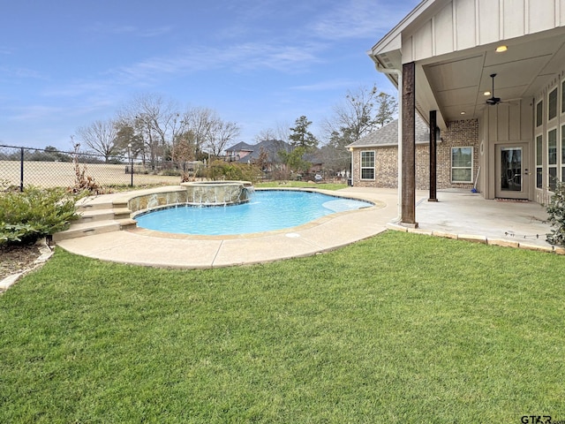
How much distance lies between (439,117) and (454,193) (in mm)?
3348

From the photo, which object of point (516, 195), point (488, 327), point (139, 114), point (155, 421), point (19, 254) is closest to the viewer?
point (155, 421)

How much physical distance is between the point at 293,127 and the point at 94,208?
111 ft

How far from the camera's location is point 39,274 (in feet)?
11.1

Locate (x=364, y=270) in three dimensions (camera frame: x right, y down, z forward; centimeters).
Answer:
(97, 70, 365)

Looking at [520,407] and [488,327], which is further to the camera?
[488,327]

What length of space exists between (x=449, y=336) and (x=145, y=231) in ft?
16.4

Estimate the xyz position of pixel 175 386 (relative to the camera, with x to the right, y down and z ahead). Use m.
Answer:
(-0.63, 1.02, 1.79)

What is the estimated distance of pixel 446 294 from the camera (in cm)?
303

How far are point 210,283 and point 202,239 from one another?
180 centimetres

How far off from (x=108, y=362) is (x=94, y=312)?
2.61ft

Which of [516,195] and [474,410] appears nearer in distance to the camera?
[474,410]

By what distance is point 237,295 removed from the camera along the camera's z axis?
2977 millimetres

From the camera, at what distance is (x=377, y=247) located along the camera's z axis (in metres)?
4.51

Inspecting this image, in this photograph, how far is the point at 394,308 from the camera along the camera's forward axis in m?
2.75

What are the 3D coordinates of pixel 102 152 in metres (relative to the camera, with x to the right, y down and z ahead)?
(-21.26, -7.05, 36.38)

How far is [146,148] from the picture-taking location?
3469cm

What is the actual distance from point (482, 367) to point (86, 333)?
276cm

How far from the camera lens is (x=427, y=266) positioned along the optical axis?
12.4ft

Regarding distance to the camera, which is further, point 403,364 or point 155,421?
point 403,364

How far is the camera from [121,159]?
14273mm

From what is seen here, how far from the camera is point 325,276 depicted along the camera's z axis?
3492 mm

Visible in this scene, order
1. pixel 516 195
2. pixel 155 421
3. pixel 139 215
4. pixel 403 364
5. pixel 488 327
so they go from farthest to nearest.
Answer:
pixel 516 195 → pixel 139 215 → pixel 488 327 → pixel 403 364 → pixel 155 421
